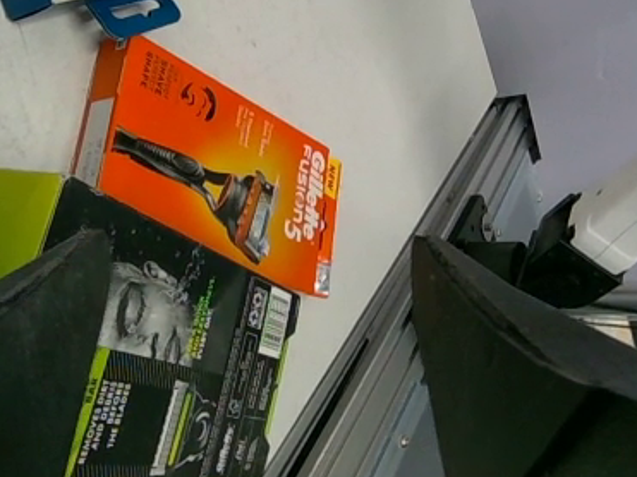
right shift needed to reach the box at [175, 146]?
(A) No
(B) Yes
(A) No
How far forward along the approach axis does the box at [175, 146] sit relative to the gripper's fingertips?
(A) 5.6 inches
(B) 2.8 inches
(A) 5.6 inches
